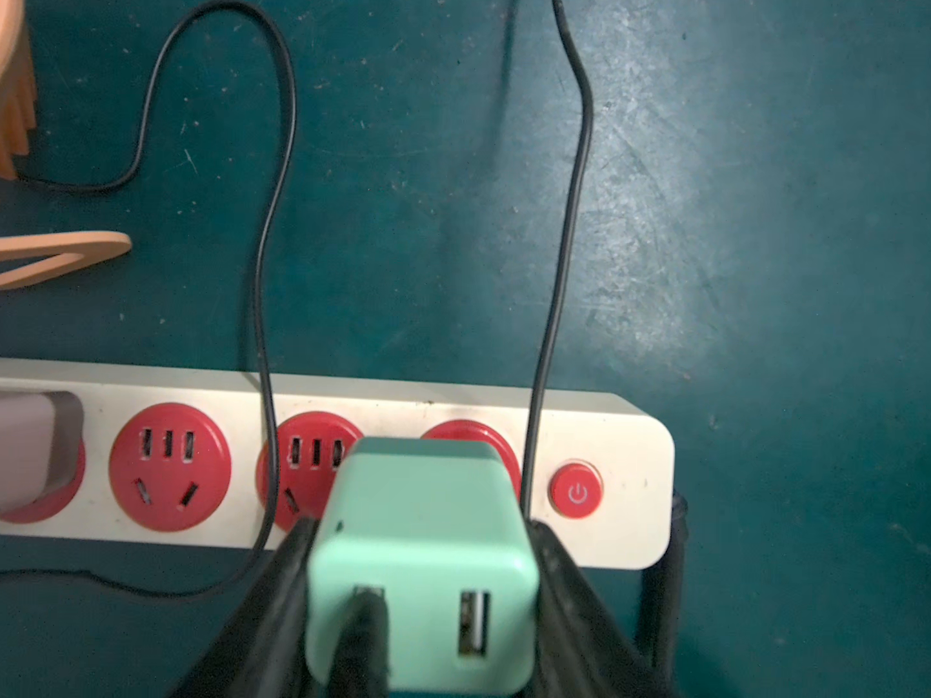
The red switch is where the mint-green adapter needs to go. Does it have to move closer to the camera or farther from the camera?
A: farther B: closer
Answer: A: farther
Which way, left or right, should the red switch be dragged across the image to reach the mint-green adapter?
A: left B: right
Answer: A: left
